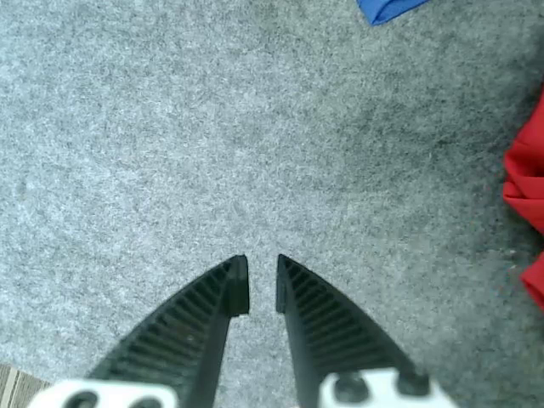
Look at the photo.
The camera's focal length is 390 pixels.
What is the depth value of the point at (x=337, y=167)?
19cm
What's the range from the camera to the point at (x=121, y=133)?
19cm
depth of the point at (x=267, y=26)
17cm
How far does the point at (x=262, y=256) lie from the point of view of this shot?
21cm
Can you tell if the point at (x=417, y=132) is closer to the camera than the point at (x=532, y=369)?
yep
